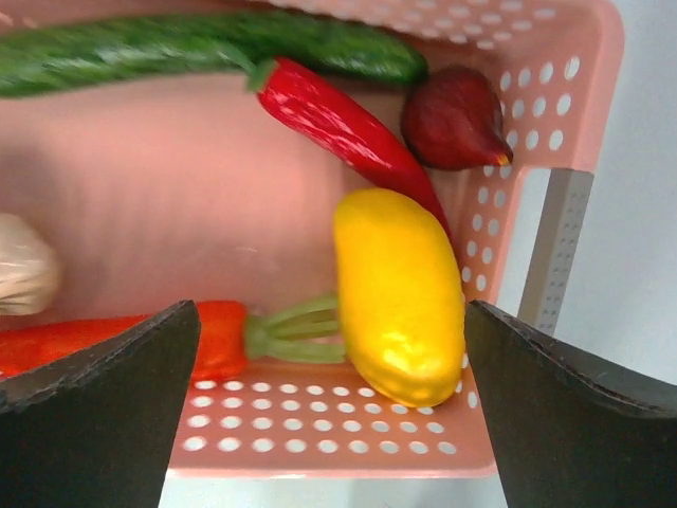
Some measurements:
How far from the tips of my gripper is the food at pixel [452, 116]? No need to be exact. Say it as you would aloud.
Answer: Eleven centimetres.
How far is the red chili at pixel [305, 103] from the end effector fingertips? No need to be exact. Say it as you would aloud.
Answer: Ten centimetres.
